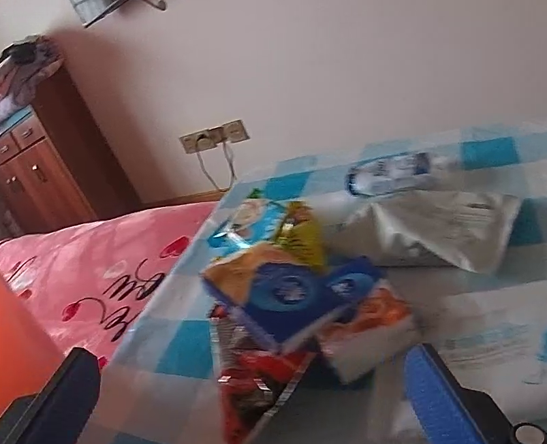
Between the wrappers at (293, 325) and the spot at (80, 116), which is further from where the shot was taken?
The spot at (80, 116).
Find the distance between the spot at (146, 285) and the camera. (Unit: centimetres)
That's 63.3 cm.
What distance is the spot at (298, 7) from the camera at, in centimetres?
Approximately 131.4 cm.
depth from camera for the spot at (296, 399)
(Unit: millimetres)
Close to 236 mm.
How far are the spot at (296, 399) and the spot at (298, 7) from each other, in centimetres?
About 137.2 cm.
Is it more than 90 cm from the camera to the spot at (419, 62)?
yep
